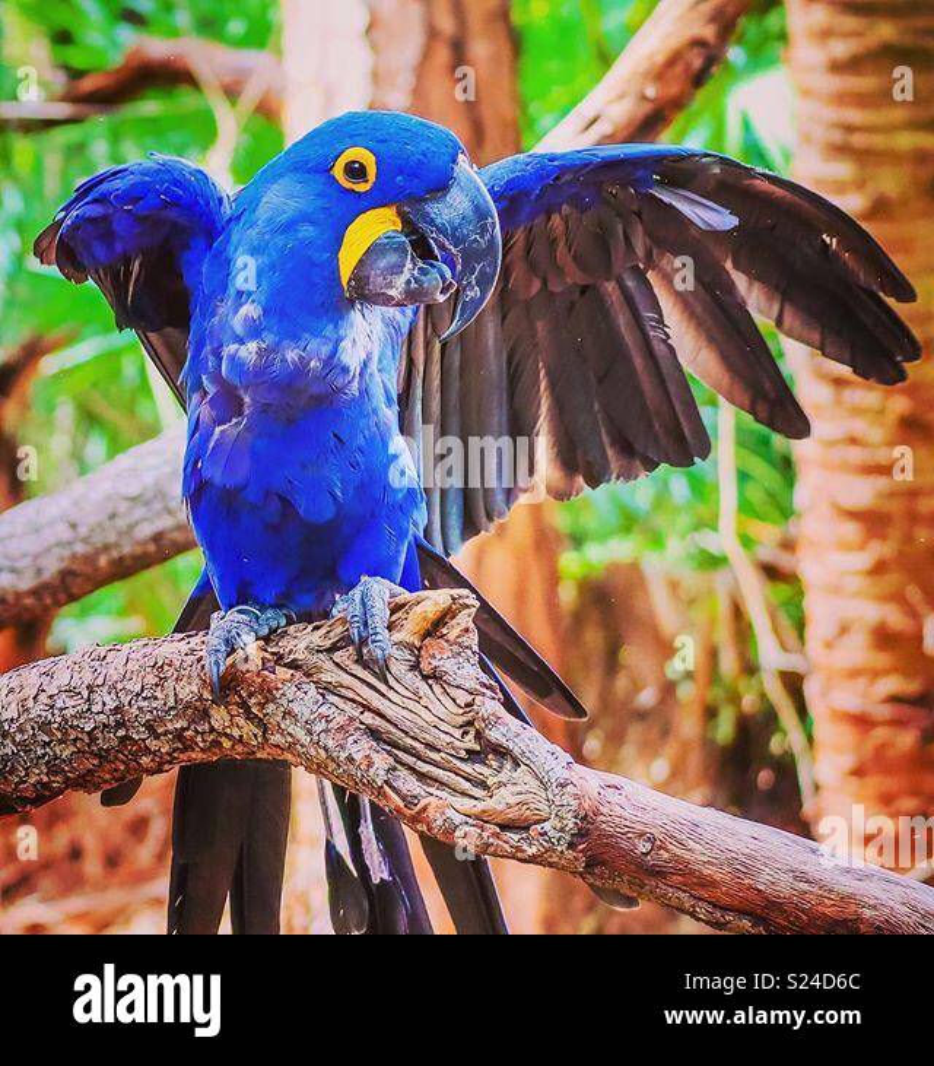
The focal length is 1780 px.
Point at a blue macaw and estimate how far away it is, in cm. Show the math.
Position in the image: (451, 354)
Edges: (116, 799), (677, 149)
Size in the image = √((677 - 116)² + (799 - 149)²) = 859 px
Physical size ≈ 56.0 cm
Distance = focal length × physical size / size in the image = 1780 × 56.0 / 859 = 116.0 cm
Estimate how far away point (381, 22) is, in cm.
134.3
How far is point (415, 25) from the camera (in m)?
1.348
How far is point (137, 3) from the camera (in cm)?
143.1
